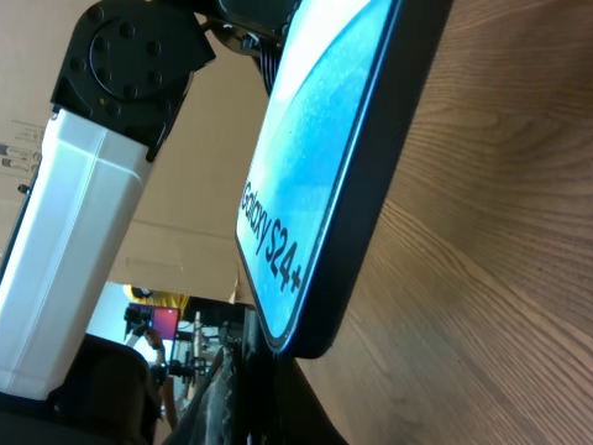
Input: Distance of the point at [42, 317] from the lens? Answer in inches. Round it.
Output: 9
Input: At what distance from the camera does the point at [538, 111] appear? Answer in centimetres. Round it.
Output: 32
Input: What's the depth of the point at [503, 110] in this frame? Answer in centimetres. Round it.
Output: 35
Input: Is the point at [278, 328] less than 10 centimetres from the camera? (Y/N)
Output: Y
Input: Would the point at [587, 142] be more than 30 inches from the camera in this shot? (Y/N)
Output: N
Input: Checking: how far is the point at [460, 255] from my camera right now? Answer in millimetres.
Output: 376
